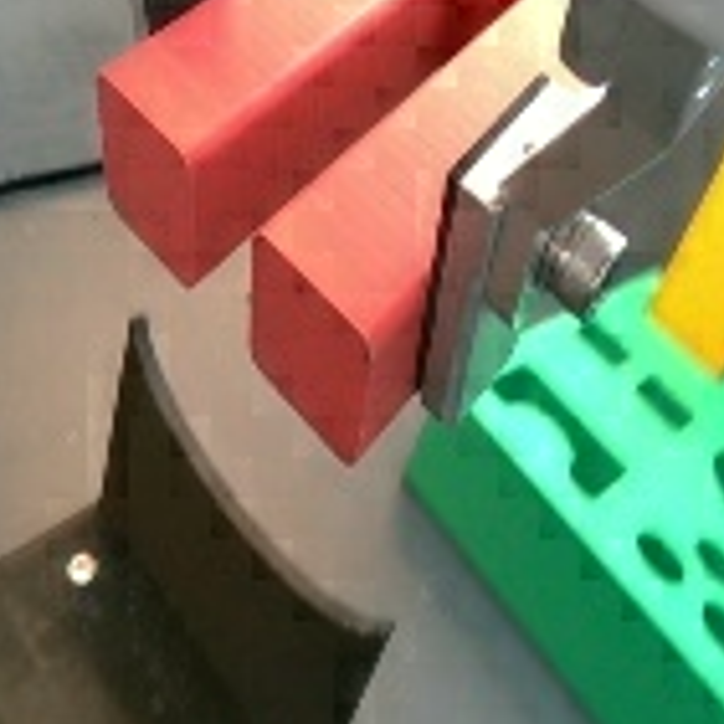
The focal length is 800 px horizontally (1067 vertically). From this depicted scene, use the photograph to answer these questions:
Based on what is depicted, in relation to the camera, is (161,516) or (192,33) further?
(161,516)

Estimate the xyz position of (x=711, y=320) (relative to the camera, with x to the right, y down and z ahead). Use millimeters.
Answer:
(192, -17, 465)

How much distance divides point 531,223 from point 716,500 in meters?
0.319

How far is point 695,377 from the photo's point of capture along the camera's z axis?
46.3 cm

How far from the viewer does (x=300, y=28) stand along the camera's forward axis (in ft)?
0.486

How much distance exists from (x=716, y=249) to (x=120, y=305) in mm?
320

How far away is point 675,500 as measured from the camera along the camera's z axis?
14.89 inches

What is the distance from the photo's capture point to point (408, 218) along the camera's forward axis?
12.8 cm

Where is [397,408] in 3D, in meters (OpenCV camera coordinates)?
(0.006, 0.006, 0.135)

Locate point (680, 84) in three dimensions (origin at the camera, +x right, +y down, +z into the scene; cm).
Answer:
(3.7, -2.4, 9.7)

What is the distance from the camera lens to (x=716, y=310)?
0.462 metres

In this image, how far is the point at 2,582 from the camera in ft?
0.885

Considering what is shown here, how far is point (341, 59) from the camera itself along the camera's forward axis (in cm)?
15.1

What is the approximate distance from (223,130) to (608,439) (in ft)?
0.969

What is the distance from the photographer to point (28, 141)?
423 millimetres

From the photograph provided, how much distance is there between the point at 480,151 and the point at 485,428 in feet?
0.840

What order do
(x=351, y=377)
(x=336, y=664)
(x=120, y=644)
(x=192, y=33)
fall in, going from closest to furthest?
(x=351, y=377), (x=192, y=33), (x=336, y=664), (x=120, y=644)

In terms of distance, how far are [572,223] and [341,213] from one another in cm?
3.5

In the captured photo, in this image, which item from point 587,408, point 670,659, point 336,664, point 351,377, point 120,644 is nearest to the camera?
point 351,377

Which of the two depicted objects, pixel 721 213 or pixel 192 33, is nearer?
pixel 192 33

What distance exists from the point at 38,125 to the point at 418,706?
0.305m

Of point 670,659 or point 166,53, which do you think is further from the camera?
point 670,659

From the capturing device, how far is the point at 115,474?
299 mm
